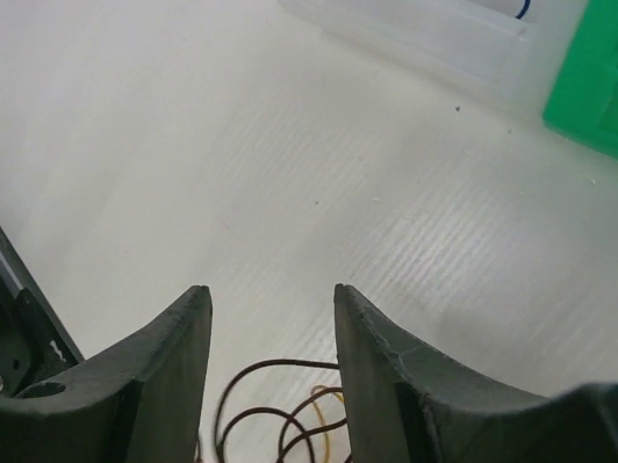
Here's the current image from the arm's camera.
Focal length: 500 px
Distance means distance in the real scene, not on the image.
(1) How far is point <40, 67> away from point <37, 284>?
Solution: approx. 15.6 cm
(2) Who's farther from the camera here, point <212, 289> or point <20, 89>?
Solution: point <20, 89>
(3) So how far away from us is point <367, 331> in this picture?
Solution: approx. 10.4 cm
